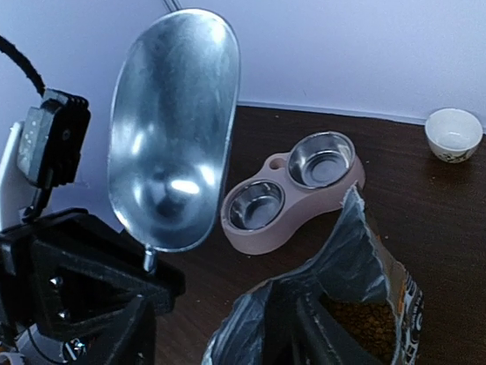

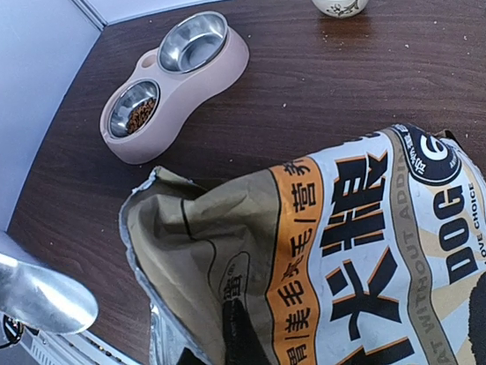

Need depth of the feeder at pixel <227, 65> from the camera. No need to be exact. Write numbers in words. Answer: forty-seven centimetres
